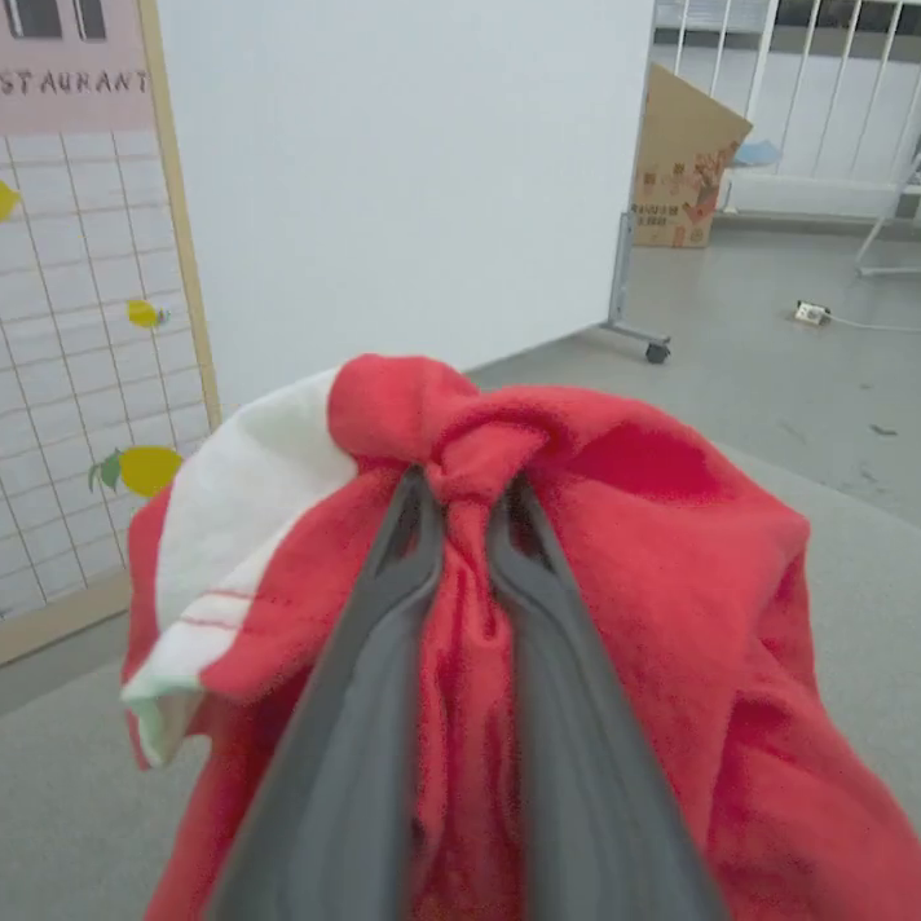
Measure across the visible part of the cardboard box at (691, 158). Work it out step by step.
Physical span ~ 57.5 cm
Opposite edges: (678, 246), (701, 91)
Apparent span = sqrt((701 - 678)**2 + (246 - 91)**2) = 157 px
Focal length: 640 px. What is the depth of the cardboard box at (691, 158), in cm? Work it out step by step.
Distance from the camera = focal length * physical span / apparent span = 640 * 57.5 / 157 = 234.4 cm
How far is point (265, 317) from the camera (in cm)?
102.9
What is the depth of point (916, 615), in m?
0.416
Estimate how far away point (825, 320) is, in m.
1.970
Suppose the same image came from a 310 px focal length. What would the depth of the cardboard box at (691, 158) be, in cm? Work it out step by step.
Distance from the camera = focal length * physical span / apparent span = 310 * 57.5 / 157 = 113.5 cm
